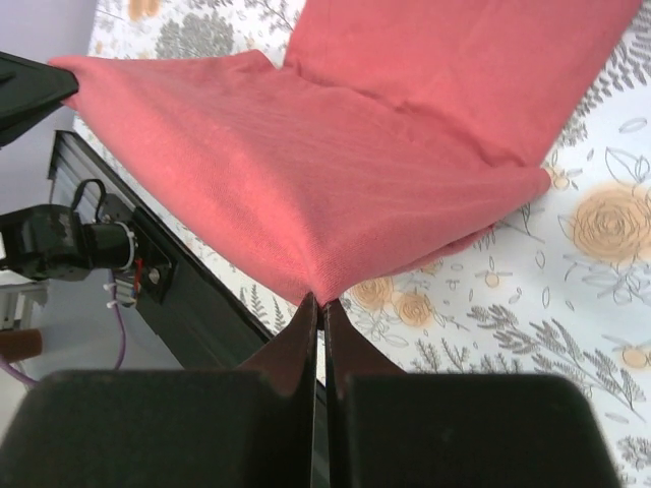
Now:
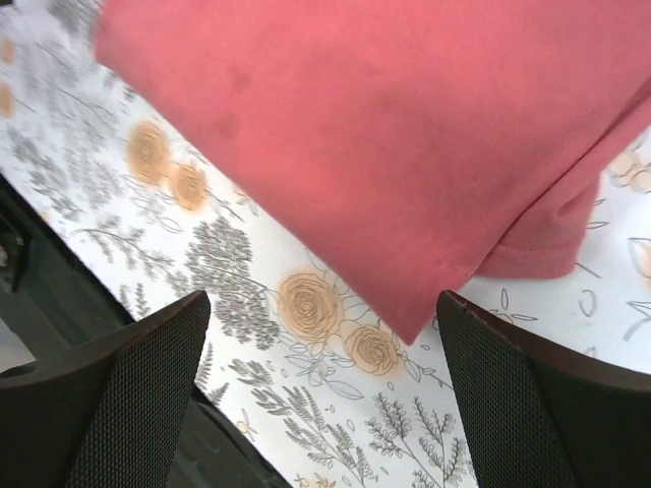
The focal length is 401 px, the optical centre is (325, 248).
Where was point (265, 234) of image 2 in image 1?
hidden
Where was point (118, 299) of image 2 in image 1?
[238, 298]
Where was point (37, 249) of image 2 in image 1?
[179, 269]
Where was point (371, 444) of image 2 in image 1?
hidden
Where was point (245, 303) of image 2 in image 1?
hidden
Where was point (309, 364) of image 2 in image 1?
[371, 325]
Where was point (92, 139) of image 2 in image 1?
hidden
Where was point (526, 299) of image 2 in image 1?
[504, 261]
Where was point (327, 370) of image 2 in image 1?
[383, 328]
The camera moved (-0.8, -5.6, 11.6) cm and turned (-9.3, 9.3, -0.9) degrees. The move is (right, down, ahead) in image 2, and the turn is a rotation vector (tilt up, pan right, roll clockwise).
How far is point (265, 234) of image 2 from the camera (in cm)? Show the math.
Match in image 1: hidden, so can't triangulate
Estimated depth ≈ 22.4 cm
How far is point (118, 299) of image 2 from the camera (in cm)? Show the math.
Match in image 1: (238, 298)
Lens distortion: small
With the camera's turn undone = (238, 298) rotated by (9.3, -9.3, 0.9) degrees = (167, 231)
Parallax in y = 231 − 299 = -68 px
Pixels from centre = 231 − 248 = -17 px
Depth = (focal length × move down − pixels from centre × move ahead) ÷ parallax = (401 × (-5.6) − (-17) × 11.6) ÷ (-68) = (-2245.6 − (-197.2)) ÷ (-68) = -2048.4 ÷ (-68) = 30.1 cm
